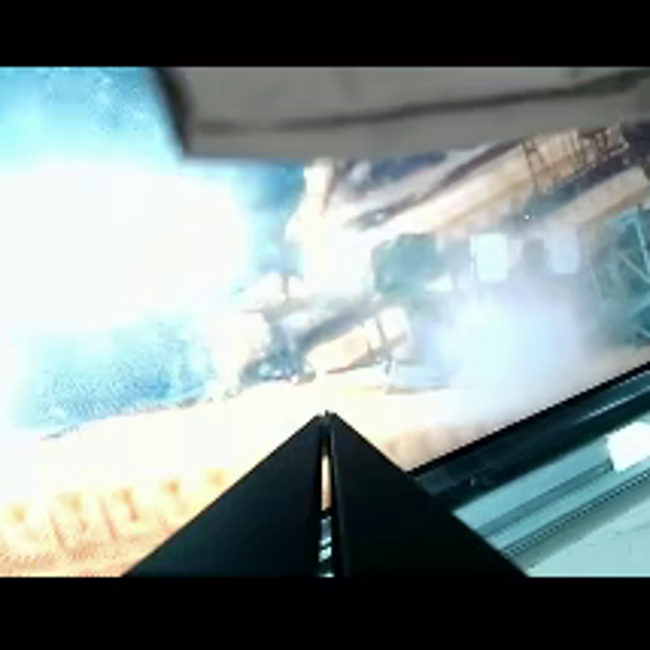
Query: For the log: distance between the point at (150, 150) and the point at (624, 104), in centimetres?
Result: Straight line: 25.9 cm.
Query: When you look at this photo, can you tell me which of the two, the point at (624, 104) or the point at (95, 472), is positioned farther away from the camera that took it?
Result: The point at (624, 104) is the more distant one.
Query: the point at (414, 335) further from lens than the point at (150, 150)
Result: yep
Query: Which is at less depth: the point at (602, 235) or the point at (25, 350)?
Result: The point at (25, 350), by the look of it.
